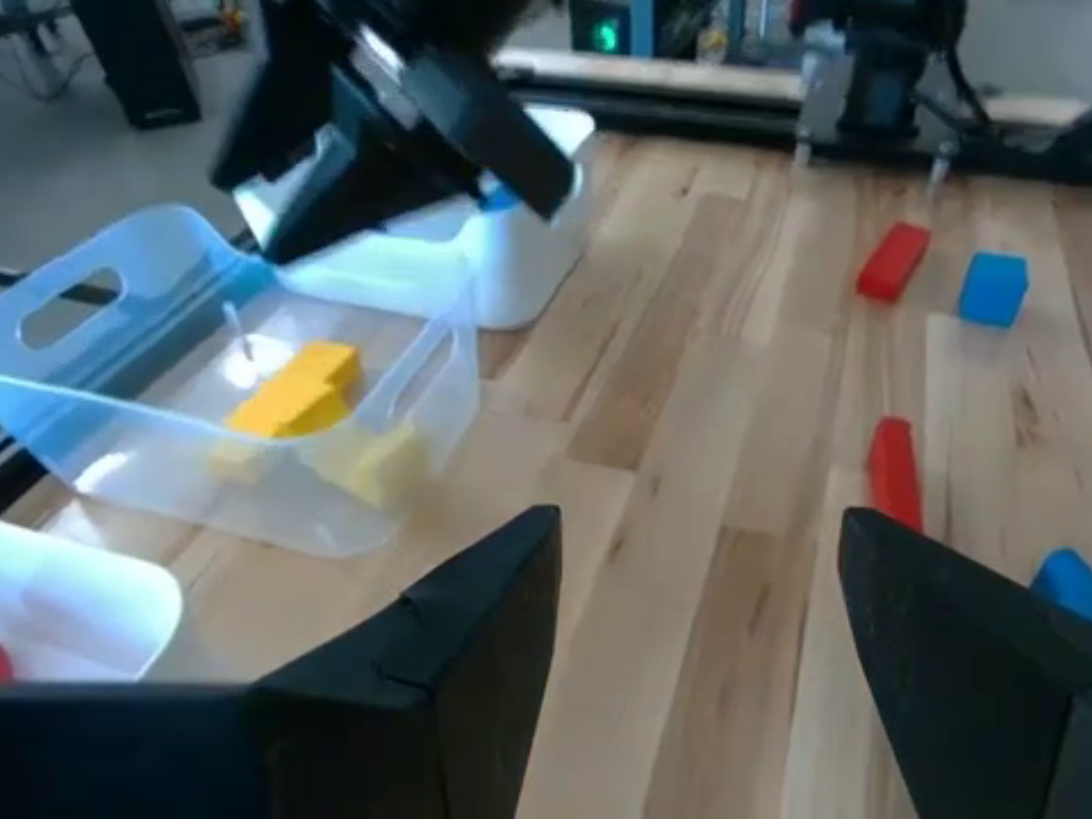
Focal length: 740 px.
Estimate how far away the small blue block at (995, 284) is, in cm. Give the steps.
Physical size ≈ 4.1 cm
Edge pixels: (984, 322), (1004, 254)
Size in pixels = √((1004 - 984)² + (322 - 254)²) = 71 px
Depth = focal length · physical size / size in pixels = 740 · 4.1 / 71 = 42.7 cm
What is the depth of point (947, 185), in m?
0.565
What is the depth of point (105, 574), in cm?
22.4
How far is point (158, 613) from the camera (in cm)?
23.0
